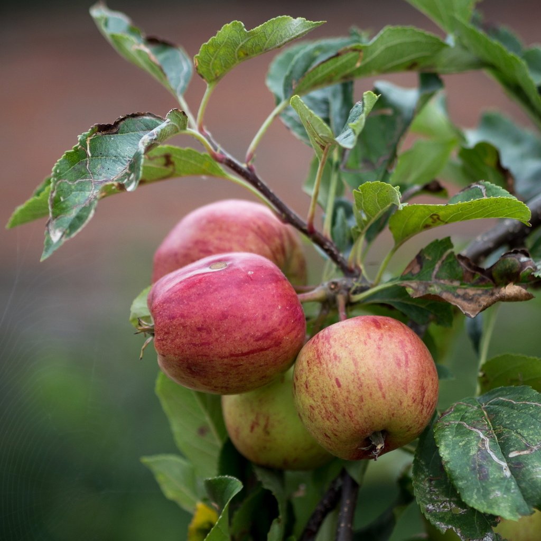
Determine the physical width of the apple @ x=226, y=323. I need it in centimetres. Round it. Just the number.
6
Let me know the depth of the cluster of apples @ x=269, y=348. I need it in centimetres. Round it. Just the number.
43
